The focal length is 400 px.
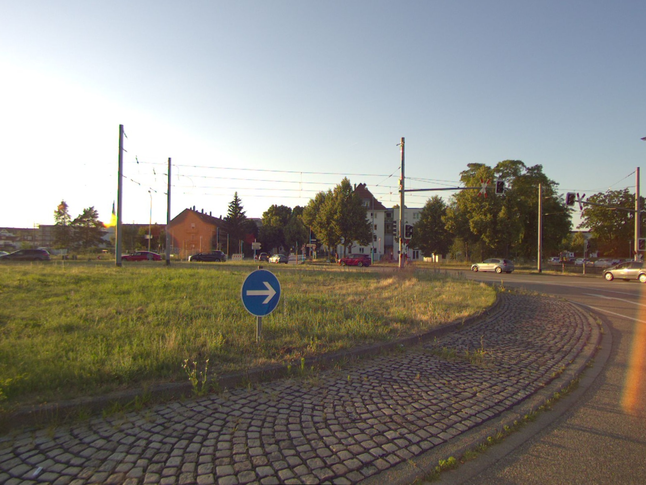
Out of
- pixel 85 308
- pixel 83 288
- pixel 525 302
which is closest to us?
pixel 85 308

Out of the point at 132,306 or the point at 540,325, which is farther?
the point at 540,325

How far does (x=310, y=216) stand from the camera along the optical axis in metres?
69.3

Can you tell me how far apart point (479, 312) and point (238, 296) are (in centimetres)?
564

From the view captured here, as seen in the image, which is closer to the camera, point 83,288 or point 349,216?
point 83,288

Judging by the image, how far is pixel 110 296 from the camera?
823 cm

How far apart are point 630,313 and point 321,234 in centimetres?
5219

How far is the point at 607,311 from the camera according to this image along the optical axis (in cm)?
1043

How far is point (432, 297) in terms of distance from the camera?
1023cm

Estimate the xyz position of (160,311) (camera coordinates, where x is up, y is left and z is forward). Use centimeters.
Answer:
(-115, 284, 679)

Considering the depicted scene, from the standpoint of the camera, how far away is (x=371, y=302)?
8.91m

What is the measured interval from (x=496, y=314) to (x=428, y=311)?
1.65 meters

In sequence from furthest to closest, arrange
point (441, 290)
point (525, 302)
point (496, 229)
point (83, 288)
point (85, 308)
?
point (496, 229) > point (441, 290) > point (525, 302) > point (83, 288) > point (85, 308)

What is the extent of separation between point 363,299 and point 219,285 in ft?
13.9

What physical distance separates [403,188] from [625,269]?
677 inches

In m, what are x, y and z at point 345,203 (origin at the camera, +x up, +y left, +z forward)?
(5.65, -3.34, 60.22)

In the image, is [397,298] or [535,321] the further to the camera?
[397,298]

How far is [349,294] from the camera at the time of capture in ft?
33.4

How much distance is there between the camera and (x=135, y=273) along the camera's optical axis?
13.5 meters

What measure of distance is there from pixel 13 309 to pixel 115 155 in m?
19.7

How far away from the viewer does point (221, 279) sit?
12.1 metres

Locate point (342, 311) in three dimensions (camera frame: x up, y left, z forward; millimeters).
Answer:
(-1259, -359, 7609)

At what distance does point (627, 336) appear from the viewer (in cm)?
727
